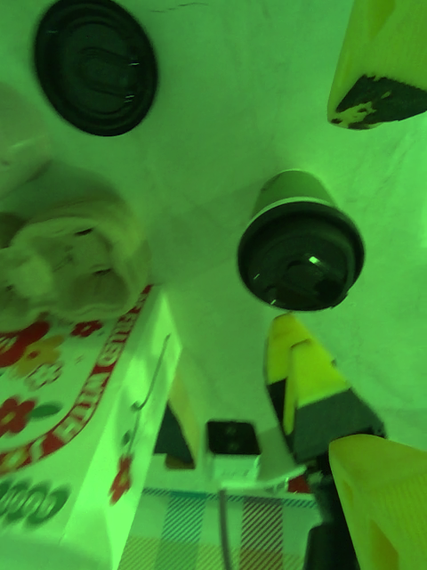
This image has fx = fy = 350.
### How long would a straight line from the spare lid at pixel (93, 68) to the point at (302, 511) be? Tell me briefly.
Approximately 869 millimeters.

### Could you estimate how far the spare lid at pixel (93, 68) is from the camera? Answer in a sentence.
It's roughly 269 millimeters from the lens.

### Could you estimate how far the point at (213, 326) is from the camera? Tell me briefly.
Roughly 455 millimeters from the viewpoint.

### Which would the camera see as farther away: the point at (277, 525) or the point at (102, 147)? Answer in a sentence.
That's the point at (277, 525).

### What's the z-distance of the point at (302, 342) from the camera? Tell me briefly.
234 millimeters, roughly.

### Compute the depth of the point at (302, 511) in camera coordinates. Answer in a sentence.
That's 758 millimeters.

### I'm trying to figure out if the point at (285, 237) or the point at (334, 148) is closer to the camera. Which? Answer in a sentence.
That's the point at (285, 237).

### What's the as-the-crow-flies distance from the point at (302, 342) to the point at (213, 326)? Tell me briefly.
Around 230 millimeters.

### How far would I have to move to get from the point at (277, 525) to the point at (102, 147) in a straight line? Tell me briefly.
Close to 800 millimeters.

